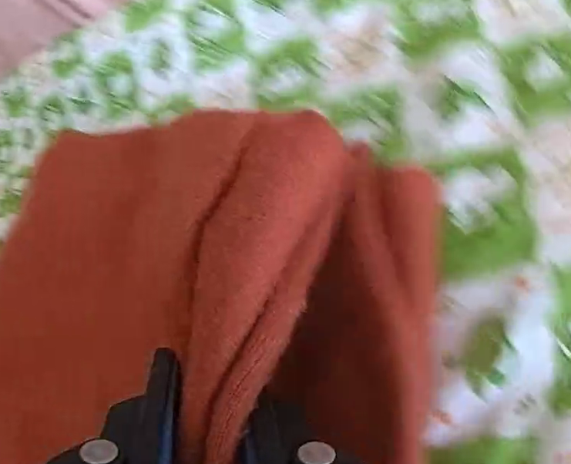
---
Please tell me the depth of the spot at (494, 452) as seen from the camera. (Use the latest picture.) 12.1 cm
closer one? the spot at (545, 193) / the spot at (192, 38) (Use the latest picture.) The spot at (545, 193)
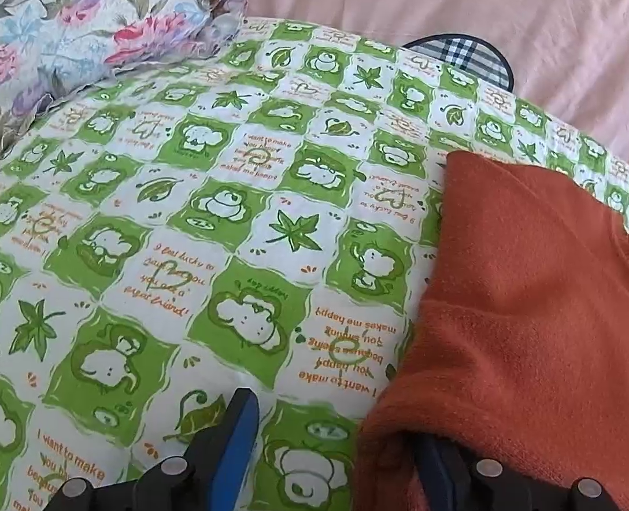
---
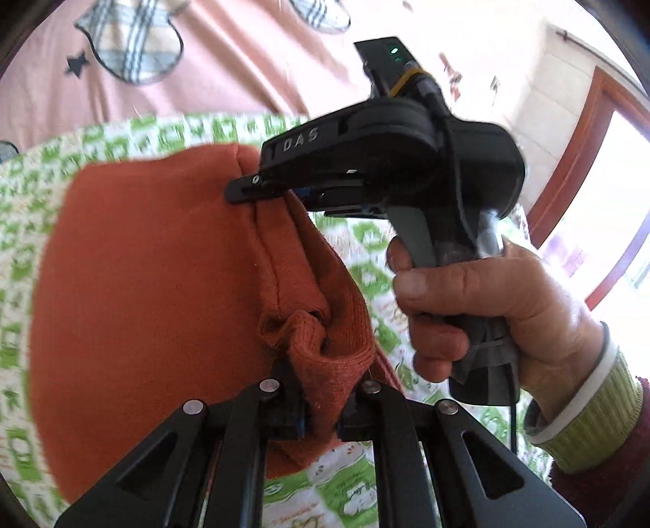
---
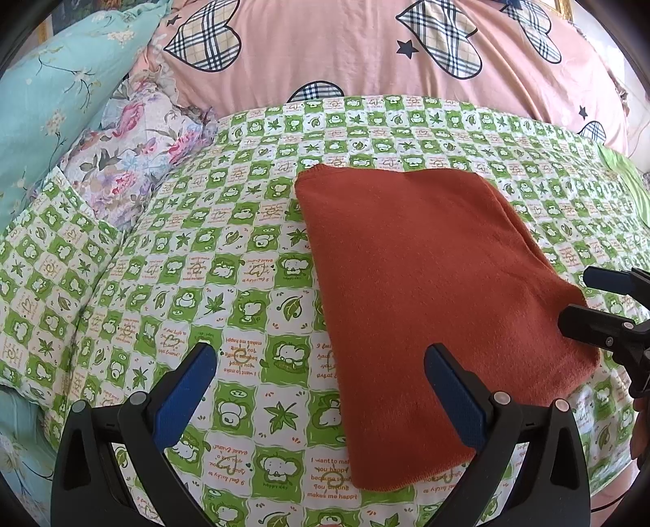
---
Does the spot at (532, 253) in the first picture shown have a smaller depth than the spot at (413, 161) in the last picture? Yep
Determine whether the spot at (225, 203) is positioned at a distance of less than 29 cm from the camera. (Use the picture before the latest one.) Yep
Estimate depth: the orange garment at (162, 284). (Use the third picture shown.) 13.3 cm
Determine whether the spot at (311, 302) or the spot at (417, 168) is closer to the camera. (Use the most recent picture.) The spot at (311, 302)
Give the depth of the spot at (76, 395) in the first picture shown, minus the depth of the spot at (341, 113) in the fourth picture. -25.7 cm
